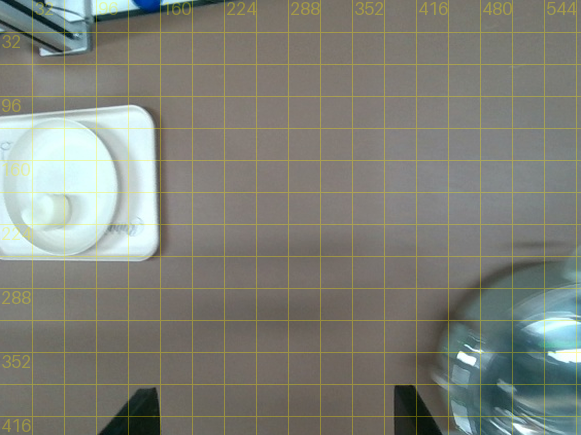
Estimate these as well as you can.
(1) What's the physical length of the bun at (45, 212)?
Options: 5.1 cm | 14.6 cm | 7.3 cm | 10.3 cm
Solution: 7.3 cm
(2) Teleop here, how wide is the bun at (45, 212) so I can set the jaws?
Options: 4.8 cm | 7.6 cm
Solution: 4.8 cm
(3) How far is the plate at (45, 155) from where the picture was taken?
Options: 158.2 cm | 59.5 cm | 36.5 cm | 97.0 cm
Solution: 59.5 cm
